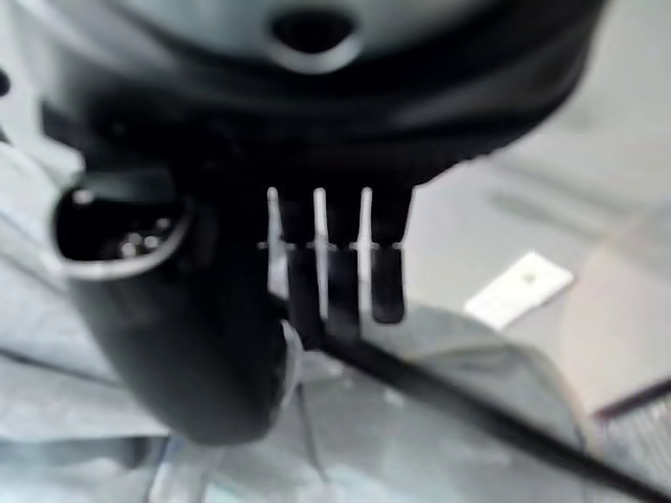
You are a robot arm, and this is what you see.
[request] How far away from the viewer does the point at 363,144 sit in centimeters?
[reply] 6.5 cm
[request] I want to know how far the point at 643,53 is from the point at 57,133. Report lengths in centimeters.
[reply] 56.6 cm
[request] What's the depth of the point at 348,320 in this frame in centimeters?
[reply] 13.7 cm
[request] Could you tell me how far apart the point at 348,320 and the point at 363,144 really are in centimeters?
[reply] 8.8 cm
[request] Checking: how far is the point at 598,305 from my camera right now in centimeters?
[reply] 57.3 cm
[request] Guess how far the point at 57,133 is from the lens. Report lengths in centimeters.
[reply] 6.2 cm
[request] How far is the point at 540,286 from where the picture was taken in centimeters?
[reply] 57.7 cm
